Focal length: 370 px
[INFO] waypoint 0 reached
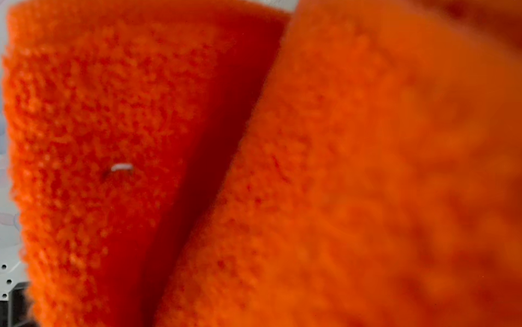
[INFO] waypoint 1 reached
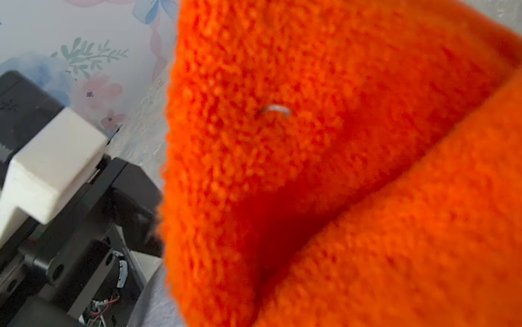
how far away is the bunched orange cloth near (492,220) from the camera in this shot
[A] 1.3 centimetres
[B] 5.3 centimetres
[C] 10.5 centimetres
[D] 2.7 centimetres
B
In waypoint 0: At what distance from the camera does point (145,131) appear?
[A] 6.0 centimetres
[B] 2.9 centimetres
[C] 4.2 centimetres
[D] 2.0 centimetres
A
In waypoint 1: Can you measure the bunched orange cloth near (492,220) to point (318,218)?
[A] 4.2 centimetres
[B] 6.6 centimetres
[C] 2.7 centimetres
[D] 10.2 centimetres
C
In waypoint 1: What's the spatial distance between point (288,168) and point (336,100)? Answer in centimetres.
1.3 centimetres.
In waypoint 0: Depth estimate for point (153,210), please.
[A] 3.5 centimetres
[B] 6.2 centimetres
B
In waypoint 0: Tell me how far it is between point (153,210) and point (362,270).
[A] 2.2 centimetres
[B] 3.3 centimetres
B
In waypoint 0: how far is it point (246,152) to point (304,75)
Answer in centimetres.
1.5 centimetres.
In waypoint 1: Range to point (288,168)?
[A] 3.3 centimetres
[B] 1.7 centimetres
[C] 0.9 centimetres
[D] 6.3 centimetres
D
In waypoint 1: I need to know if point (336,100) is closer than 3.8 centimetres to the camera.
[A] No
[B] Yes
A
